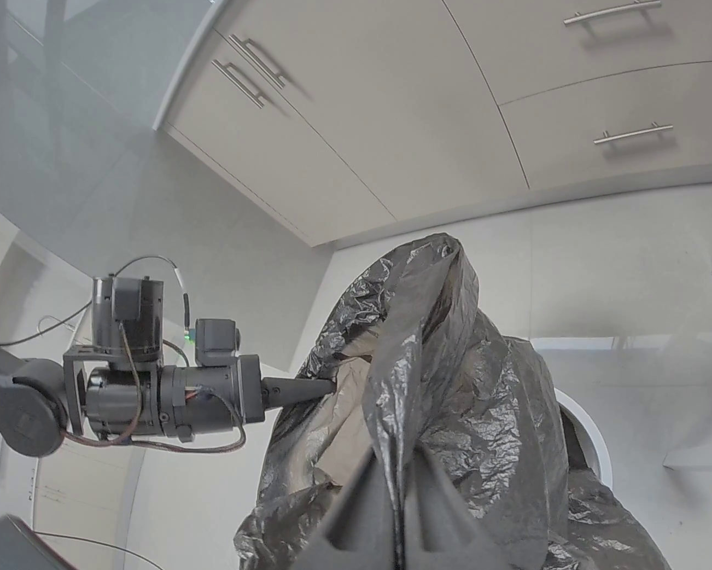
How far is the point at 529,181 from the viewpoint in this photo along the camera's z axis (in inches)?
20.42

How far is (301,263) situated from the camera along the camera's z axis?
105.2cm

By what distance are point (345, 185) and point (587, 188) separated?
23.96 inches

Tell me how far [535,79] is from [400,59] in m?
0.226

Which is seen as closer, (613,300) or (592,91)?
(592,91)

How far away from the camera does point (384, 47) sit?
38.8 centimetres

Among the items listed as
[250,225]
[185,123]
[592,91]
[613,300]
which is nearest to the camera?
[592,91]

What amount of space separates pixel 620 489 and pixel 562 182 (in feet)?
1.937

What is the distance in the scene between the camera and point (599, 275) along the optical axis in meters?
0.455

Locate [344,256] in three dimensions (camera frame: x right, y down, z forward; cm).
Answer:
(-4.7, -11.3, 111.7)

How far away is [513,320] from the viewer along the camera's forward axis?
1.797 ft

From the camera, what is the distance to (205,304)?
785 millimetres

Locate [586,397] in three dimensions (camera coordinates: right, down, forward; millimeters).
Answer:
(400, 200, 375)

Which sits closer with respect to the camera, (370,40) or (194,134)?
(370,40)

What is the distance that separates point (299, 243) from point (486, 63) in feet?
2.736

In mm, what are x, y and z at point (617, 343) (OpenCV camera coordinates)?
(470, 107, 377)

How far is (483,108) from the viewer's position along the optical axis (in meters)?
0.425

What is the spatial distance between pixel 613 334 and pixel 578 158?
1.134 feet

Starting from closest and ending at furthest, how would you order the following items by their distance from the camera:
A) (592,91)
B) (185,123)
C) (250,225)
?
(592,91) → (185,123) → (250,225)

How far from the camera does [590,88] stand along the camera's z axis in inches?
11.79

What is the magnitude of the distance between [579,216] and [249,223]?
95.5 cm

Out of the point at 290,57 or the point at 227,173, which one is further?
the point at 227,173

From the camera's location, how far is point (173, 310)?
2.351ft
